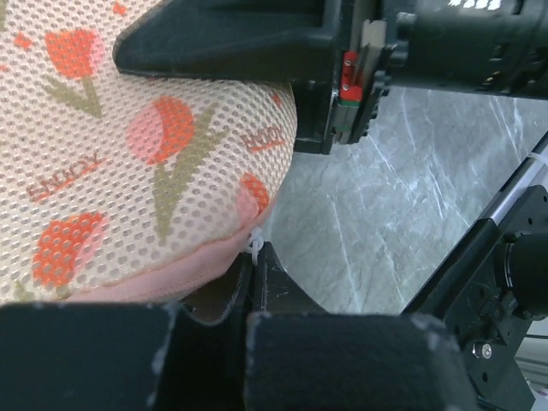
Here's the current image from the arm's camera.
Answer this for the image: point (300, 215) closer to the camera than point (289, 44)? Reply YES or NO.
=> NO
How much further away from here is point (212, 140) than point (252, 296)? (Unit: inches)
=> Approximately 0.9 inches
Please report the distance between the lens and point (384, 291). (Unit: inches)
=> Approximately 8.4 inches
